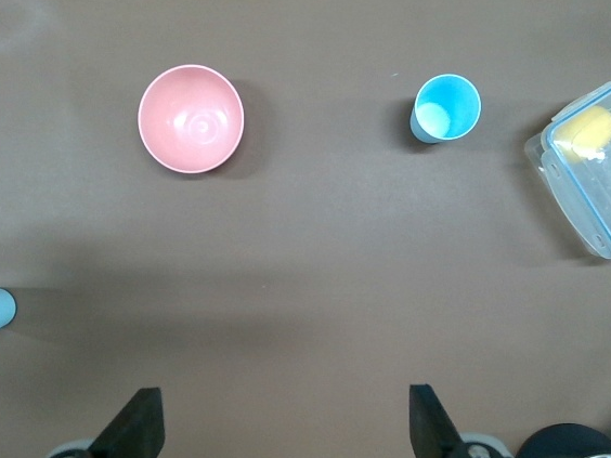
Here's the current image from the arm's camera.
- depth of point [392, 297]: 57.5cm
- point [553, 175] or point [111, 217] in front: Point [553, 175]
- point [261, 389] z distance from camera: 58.8cm
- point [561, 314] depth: 56.4cm
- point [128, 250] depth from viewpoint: 59.2cm
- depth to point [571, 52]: 55.3cm
